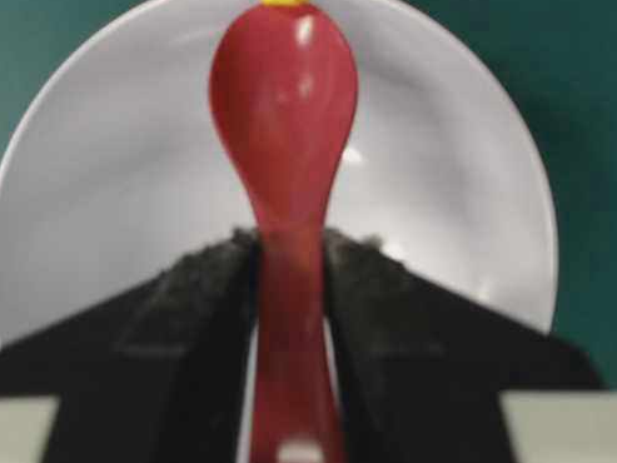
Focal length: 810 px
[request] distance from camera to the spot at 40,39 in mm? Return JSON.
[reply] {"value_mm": 301}
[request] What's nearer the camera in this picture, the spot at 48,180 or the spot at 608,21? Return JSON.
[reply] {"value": "spot at 48,180"}
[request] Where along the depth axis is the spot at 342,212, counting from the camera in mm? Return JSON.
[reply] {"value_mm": 270}
